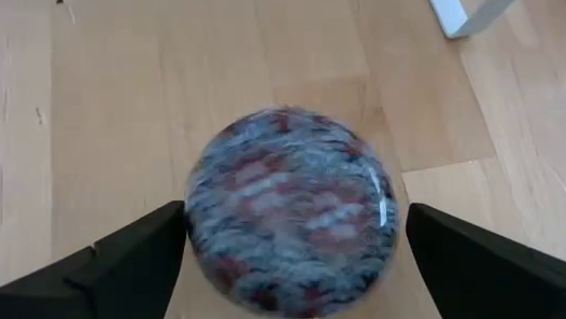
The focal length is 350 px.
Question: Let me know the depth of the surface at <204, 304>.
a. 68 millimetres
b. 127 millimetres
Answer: b

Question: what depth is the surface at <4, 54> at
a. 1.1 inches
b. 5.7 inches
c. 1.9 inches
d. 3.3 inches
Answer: b

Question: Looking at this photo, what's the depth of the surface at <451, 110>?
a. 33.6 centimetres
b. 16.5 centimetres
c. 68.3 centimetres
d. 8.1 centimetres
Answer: b

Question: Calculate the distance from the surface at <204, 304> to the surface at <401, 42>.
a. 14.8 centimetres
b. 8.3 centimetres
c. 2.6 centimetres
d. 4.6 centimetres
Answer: a

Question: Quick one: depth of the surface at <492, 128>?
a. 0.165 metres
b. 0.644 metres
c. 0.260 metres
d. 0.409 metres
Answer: a

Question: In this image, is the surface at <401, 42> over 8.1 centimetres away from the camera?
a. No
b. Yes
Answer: b

